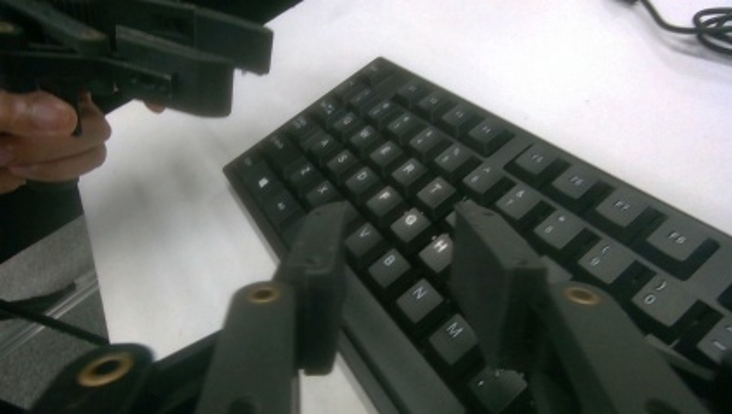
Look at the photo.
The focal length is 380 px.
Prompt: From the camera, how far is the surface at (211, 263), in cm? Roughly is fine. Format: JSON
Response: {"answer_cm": 21}

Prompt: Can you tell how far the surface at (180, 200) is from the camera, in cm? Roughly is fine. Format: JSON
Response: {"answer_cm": 25}

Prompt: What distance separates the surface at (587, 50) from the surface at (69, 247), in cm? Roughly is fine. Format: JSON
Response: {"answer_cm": 155}

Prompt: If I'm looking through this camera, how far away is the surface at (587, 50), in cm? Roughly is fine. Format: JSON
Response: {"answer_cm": 23}

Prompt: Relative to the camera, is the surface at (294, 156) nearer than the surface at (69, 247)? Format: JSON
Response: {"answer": true}

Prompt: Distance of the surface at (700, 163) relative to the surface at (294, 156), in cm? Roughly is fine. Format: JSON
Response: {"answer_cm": 19}

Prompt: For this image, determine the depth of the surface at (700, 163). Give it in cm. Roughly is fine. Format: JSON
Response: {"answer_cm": 17}

